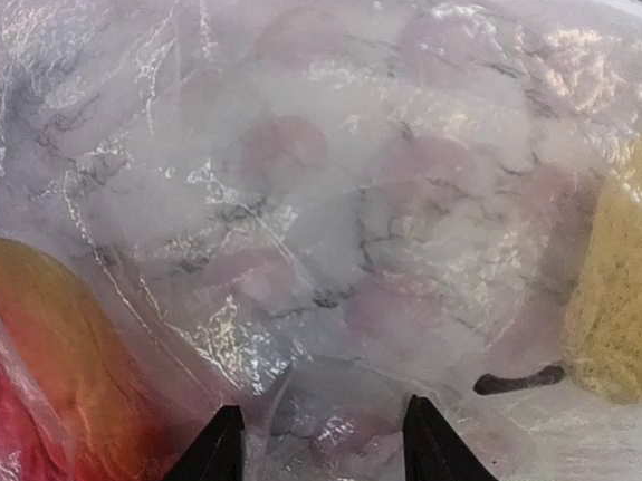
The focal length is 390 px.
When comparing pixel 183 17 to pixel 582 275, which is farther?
pixel 183 17

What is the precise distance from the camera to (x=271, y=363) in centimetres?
10.4

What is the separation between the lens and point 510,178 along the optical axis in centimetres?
9.8

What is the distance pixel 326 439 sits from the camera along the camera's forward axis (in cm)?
10.0

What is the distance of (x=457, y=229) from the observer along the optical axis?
99 mm

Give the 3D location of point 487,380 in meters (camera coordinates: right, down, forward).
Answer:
(0.046, 0.039, 0.096)

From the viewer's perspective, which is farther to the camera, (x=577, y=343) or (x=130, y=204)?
(x=130, y=204)

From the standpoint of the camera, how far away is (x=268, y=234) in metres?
0.106

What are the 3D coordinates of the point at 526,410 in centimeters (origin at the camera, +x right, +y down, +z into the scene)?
(5.9, 4.9, 9.3)

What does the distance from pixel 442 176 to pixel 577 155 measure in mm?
44

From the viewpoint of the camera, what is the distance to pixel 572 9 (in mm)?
96

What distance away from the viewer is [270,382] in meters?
0.103

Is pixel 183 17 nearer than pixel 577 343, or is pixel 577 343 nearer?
pixel 577 343

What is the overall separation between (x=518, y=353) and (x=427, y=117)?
7.1cm

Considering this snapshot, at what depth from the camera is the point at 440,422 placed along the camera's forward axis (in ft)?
0.262

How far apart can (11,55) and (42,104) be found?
0.164 ft

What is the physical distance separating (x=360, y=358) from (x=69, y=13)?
181 mm

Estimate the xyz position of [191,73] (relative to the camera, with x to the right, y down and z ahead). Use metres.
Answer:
(-0.042, -0.054, 0.112)

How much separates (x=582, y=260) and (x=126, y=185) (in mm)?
142

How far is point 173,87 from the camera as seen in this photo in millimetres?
113

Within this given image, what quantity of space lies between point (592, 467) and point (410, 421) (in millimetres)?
69
